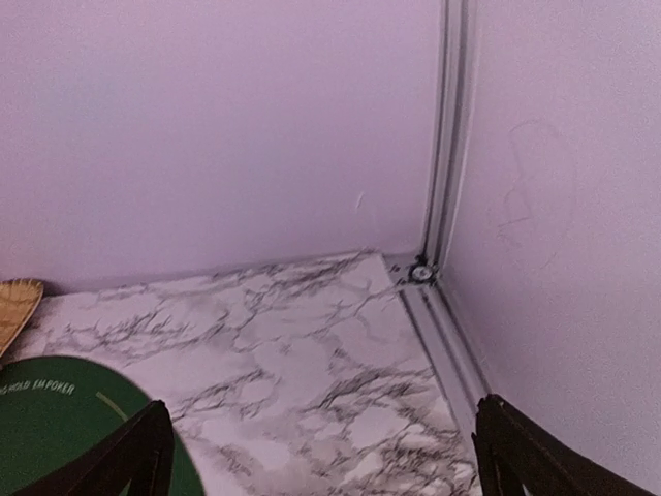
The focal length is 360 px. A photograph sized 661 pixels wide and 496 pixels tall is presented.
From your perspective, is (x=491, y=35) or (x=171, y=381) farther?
(x=171, y=381)

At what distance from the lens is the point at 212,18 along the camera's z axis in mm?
306

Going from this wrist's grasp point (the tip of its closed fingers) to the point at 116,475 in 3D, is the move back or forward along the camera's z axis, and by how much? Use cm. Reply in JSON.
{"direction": "back", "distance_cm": 3.3}

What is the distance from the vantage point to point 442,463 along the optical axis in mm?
266

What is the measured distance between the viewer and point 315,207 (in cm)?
46.7

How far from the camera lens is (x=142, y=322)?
16.57 inches

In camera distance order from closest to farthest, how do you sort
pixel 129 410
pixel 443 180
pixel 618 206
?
pixel 618 206 < pixel 129 410 < pixel 443 180

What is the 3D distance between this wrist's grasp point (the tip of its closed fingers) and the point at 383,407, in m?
0.257

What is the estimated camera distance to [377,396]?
0.332 m

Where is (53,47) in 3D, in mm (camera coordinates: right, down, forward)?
(-303, -223, 277)

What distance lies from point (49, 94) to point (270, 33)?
0.272 m

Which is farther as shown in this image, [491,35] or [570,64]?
[491,35]

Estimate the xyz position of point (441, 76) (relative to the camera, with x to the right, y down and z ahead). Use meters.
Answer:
(0.142, -0.200, 0.376)

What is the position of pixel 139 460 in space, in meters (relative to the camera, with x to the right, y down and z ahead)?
(-0.047, 0.056, 0.072)

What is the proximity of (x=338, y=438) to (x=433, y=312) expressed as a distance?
0.216 meters

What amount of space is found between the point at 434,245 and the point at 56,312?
1.928ft

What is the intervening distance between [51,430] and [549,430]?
52.8cm

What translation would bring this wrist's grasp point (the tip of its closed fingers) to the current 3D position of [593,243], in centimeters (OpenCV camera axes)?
(20.4, -5.3, 12.2)

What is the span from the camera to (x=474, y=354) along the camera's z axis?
1.313ft

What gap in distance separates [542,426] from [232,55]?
50.0 centimetres

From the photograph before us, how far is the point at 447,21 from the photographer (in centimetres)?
32.8

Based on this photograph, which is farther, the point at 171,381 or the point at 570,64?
the point at 171,381

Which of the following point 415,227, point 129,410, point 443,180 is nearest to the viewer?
point 129,410

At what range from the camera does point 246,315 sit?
430 mm

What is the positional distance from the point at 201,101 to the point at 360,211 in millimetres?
250

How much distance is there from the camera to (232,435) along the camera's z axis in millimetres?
301

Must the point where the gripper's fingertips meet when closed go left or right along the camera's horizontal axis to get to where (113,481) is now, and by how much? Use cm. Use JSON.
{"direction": "left", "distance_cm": 4.9}
